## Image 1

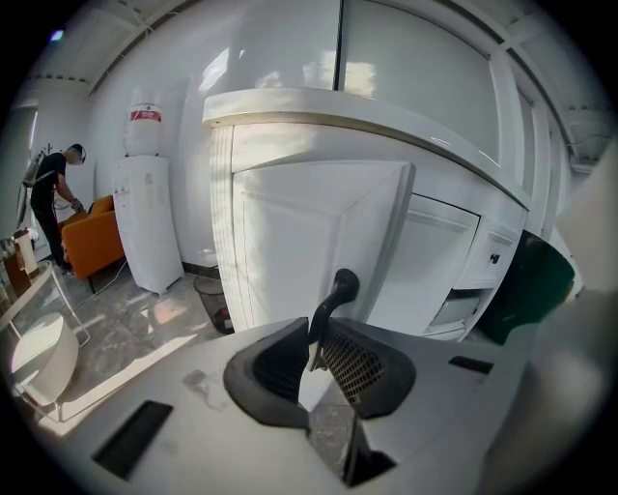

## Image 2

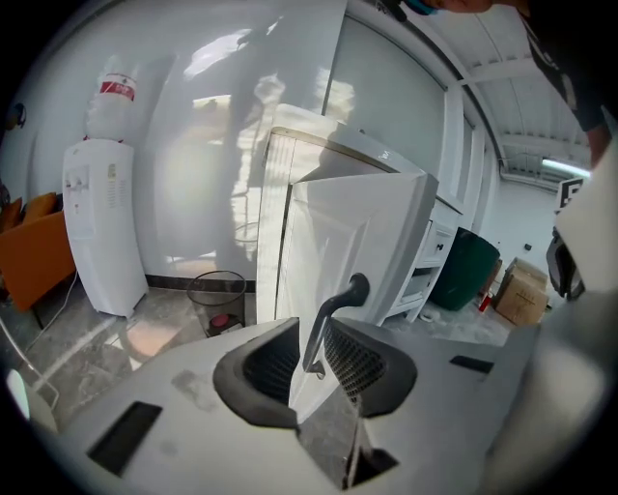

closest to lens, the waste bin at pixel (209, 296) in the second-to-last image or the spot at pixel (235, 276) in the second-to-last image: spot at pixel (235, 276) in the second-to-last image
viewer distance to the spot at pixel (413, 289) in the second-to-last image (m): 0.33
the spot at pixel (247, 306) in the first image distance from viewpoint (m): 0.36
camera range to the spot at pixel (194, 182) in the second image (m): 0.58
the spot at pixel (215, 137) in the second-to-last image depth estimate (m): 0.22
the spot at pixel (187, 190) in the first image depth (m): 0.72
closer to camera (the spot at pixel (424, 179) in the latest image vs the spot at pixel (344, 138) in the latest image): spot at pixel (424, 179) in the latest image
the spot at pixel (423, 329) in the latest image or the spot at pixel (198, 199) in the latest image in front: spot at pixel (198, 199) in the latest image
